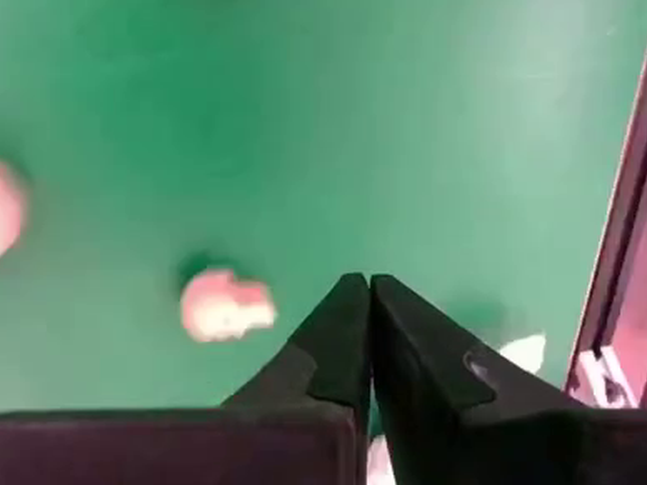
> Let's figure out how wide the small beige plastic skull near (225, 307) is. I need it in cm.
2.3 cm
